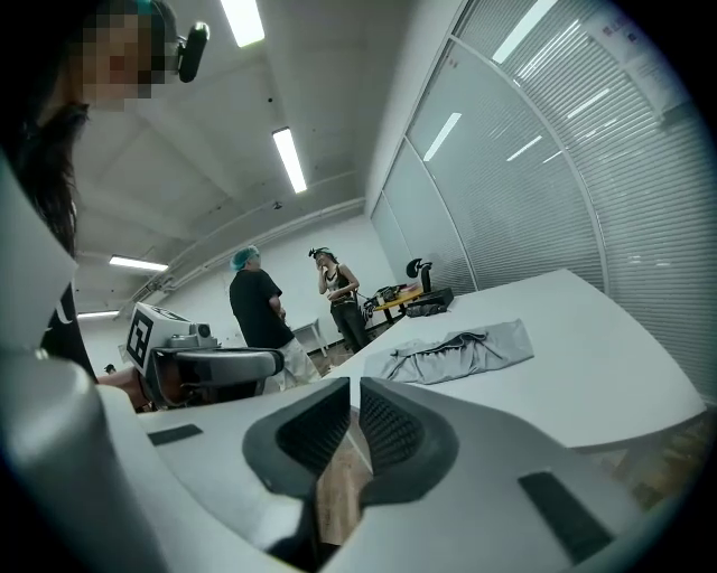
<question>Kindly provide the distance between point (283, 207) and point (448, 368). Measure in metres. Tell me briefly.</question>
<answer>Around 3.91 metres, point to point.</answer>
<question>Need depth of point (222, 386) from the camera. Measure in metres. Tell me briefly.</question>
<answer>About 0.12 metres from the camera.</answer>
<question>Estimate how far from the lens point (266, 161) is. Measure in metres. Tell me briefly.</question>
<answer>Roughly 2.25 metres.</answer>
